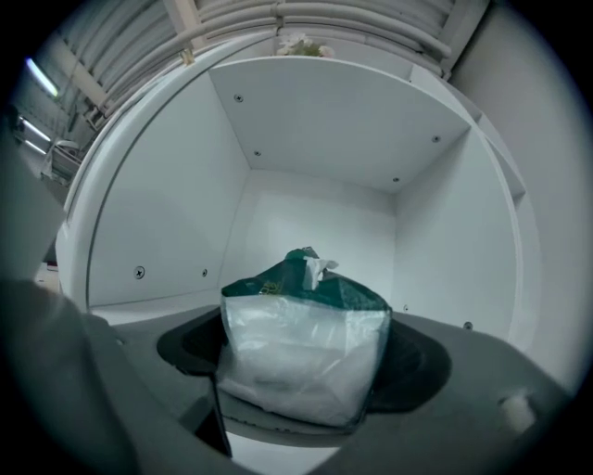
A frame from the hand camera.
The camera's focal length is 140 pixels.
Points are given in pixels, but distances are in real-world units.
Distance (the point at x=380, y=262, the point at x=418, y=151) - 10.2 inches.
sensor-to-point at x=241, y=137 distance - 9.8 inches.
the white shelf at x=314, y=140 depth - 9.6 inches.
